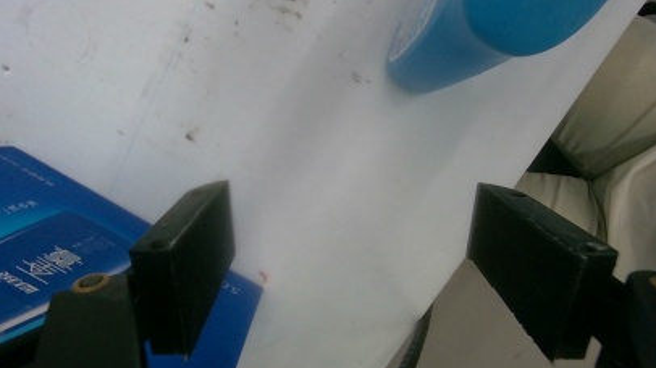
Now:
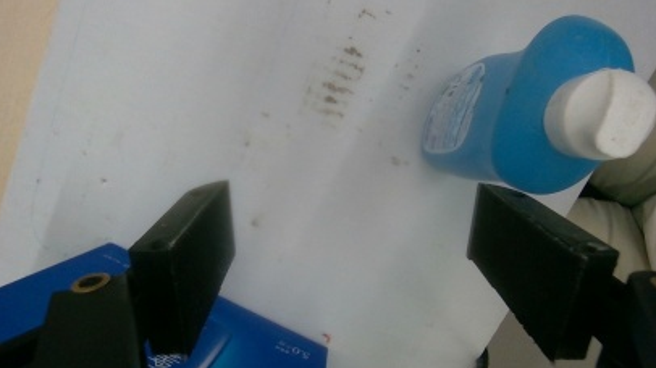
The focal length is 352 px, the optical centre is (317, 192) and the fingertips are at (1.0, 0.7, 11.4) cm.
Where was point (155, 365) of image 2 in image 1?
[31, 271]
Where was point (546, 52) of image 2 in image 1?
out of view
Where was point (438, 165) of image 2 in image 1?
[403, 79]
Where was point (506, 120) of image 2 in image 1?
out of view
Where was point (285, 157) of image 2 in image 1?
[230, 60]
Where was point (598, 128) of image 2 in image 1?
out of view
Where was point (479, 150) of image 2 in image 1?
[449, 15]
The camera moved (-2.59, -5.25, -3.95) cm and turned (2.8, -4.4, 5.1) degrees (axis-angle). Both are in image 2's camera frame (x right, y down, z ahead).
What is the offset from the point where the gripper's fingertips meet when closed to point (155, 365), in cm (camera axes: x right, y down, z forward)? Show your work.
Match in image 1: (31, 271)
Lens distortion: small
Without the rotation = (31, 271) rotated by (-2.8, 4.4, -5.1) degrees = (78, 307)
Shift in x = 78 - 155 = -77 px
Pixels from centre = 78 - 317 = -239 px
Depth = (focal length × move right - pixels from centre × move ahead) / shift = (352 × (-2.59) - (-239) × (-3.95)) / (-77) = (-911.68 - 944.05) / (-77) = -1855.73 / (-77) = 24.1 cm
Right of the camera = (x - centre x) × depth / focal length = (155 - 317) × 24.1 / 352 = -11.1 cm
Down from the camera = (y - centre y) × depth / focal length = (365 - 192) × 24.1 / 352 = 11.8 cm
From the fingertips = (right, down, depth) - fingertips = (-11.1, 11.8, 24.1) - (1.0, 0.7, 11.4) = (-12.1, 11.1, 12.7) cm
Would closing now pinch that exact spot? no
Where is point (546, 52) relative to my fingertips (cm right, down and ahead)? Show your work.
Match in image 1: out of view, so can't triangulate
Estimated depth ≈ 14.9 cm
Right of the camera = (x - centre x) × depth / focal length = (546 - 317) × 14.9 / 352 = 9.7 cm
Down from the camera = (y - centre y) × depth / focal length = (52 - 192) × 14.9 / 352 = -5.9 cm
From the fingertips = (right, down, depth) - fingertips = (9.7, -5.9, 14.9) - (1.0, 0.7, 11.4) = (8.7, -6.6, 3.5) cm
Would closing now pinch that exact spot? no
